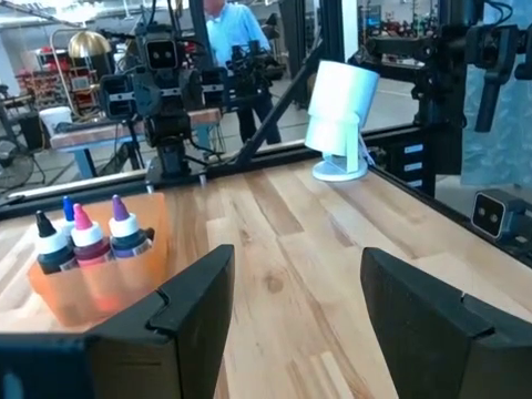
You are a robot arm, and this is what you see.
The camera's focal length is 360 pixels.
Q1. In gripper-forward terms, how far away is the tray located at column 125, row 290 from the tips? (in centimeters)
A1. 22.1

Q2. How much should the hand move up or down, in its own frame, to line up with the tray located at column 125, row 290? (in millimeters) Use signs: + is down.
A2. +157

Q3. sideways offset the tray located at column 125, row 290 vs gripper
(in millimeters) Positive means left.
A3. +162

